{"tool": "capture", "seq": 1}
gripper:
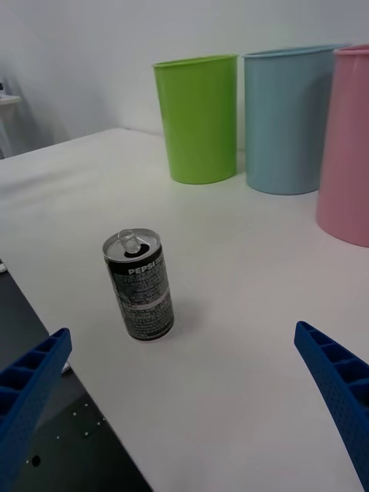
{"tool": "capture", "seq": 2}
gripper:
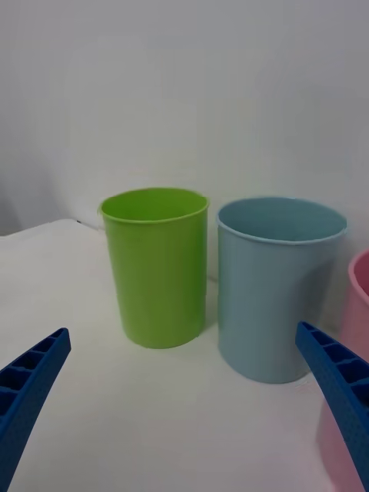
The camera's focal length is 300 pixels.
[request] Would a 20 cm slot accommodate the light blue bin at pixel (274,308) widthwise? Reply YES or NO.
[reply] YES
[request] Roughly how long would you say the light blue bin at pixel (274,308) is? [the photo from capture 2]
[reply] The true length of the light blue bin at pixel (274,308), not its pixel size, is 26.5 cm.
